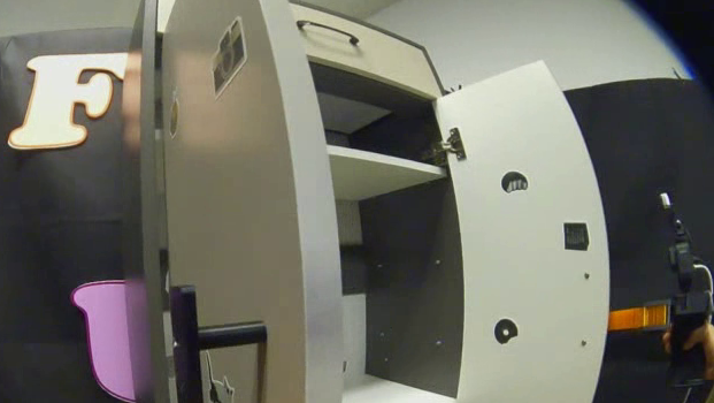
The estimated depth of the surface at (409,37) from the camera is 1.693 m.
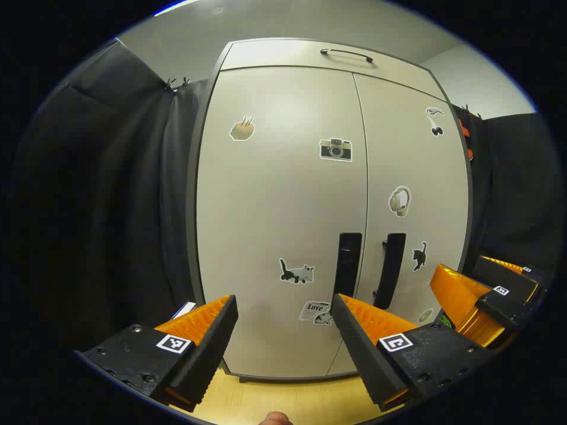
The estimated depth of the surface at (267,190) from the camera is 0.246 m.
